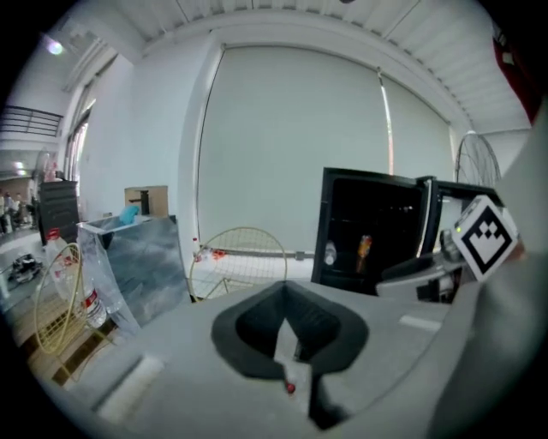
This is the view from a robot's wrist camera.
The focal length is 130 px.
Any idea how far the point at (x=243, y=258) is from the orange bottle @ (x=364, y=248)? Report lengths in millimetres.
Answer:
967 mm
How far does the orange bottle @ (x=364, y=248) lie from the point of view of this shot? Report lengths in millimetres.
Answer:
618 mm
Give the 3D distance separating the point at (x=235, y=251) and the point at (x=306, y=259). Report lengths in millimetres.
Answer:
676 mm
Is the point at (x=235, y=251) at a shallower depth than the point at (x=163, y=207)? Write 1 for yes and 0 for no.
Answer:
0
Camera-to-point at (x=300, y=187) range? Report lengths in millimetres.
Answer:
1017 mm
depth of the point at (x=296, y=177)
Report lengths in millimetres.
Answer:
1002 mm
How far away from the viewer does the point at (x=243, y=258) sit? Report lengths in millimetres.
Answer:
1133 mm
